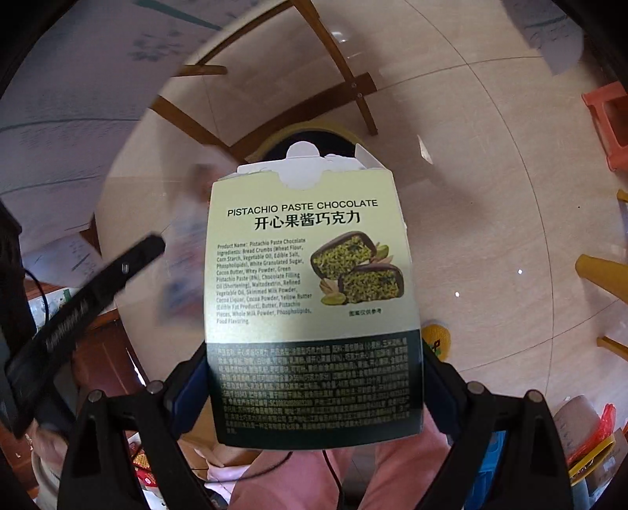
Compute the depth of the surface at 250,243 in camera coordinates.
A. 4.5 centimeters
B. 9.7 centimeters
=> B.
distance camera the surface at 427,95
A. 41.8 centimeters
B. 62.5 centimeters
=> A.
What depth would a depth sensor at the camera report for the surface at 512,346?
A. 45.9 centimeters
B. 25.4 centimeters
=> A.
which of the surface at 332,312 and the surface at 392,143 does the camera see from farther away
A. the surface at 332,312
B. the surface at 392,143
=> B.
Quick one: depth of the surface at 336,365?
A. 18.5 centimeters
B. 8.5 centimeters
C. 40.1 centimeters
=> B.
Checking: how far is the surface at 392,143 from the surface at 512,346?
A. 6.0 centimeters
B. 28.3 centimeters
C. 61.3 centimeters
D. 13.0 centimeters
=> C.
